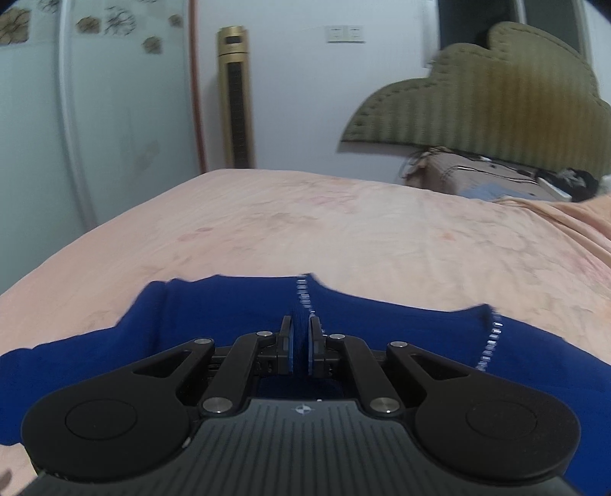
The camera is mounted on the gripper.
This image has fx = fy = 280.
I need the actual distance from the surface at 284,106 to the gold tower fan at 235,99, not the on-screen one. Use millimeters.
About 293 mm

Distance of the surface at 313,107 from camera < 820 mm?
No

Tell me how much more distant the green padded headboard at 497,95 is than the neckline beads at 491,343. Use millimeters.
About 748 mm

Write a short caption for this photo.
Gripper over blue clothing on a bed

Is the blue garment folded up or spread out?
Spread out

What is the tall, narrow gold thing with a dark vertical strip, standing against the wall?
It looks like a tower-style fan or heater.

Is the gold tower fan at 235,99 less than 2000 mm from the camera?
Yes

